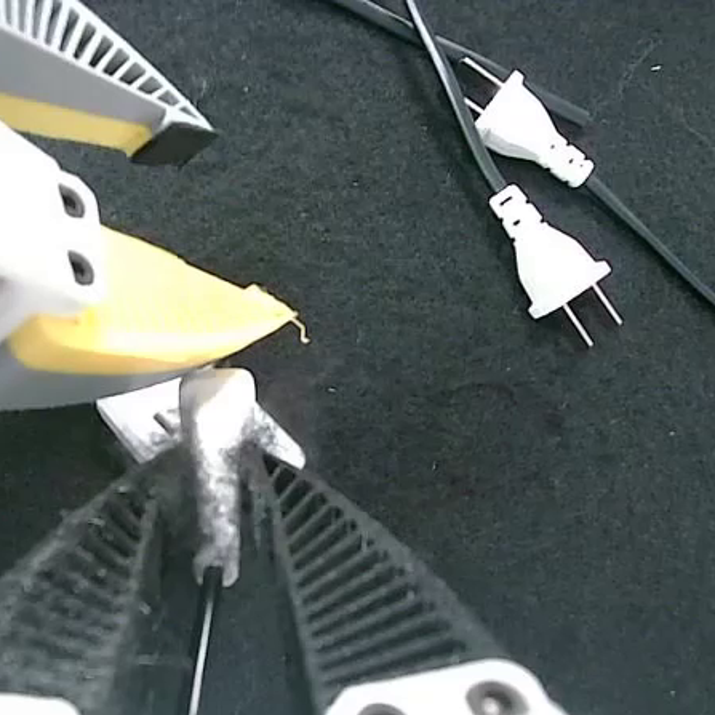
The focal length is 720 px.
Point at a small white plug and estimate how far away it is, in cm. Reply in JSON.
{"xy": [559, 271], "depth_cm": 20.9}
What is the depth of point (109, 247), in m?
0.106
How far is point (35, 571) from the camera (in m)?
0.092
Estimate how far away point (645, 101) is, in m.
0.243
